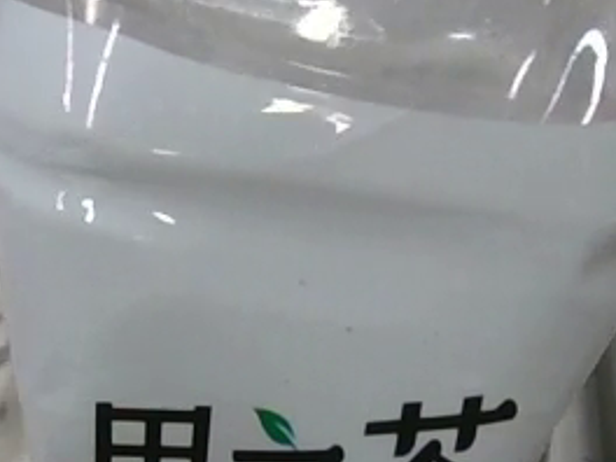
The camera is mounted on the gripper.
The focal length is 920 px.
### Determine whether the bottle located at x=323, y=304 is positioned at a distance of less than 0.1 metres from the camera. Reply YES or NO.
YES

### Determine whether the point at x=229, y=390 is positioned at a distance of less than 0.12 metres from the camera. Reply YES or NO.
YES

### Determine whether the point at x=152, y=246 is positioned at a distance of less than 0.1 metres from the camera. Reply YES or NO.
YES

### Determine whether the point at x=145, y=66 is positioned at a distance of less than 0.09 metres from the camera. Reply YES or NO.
YES

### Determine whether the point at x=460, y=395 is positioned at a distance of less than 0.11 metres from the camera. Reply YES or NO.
YES

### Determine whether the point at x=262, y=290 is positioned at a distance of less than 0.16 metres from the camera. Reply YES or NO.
YES

